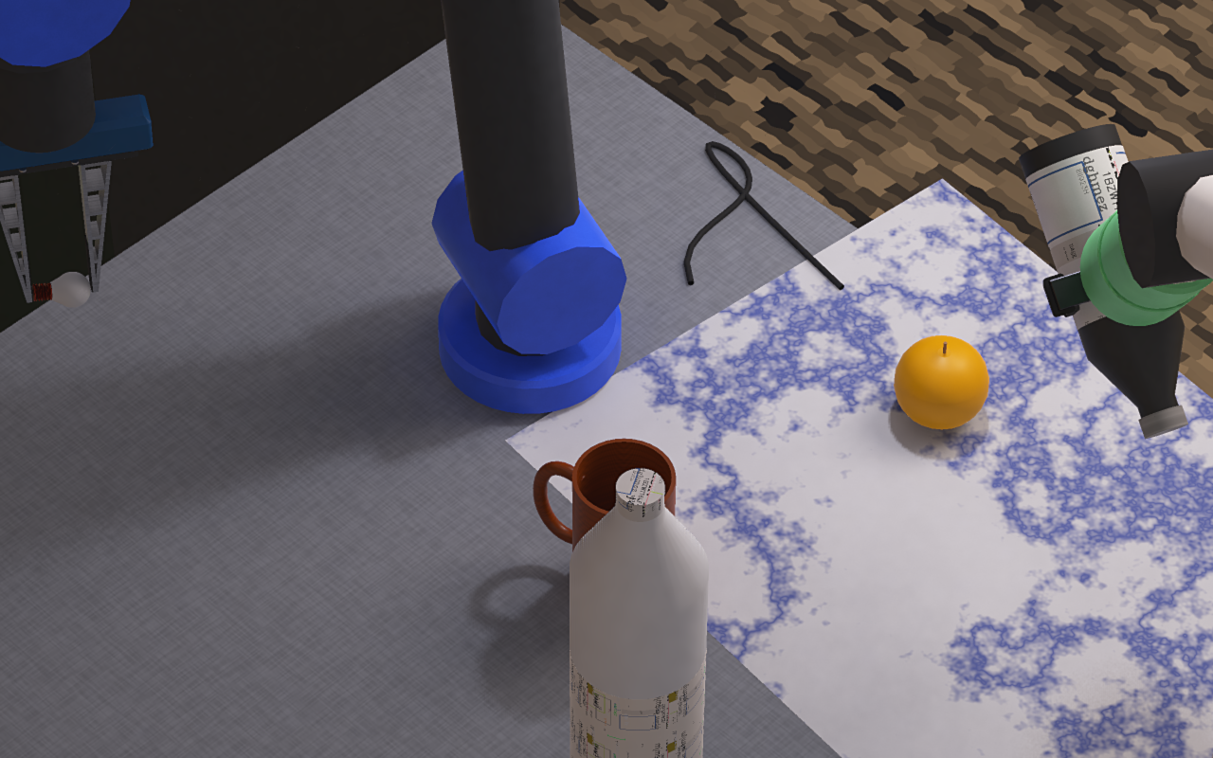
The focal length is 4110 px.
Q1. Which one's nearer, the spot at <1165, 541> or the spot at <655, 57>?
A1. The spot at <1165, 541> is nearer.

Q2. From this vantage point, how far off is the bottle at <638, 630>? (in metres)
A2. Its depth is about 2.56 m.

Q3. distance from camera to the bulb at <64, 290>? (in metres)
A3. Around 2.75 m.

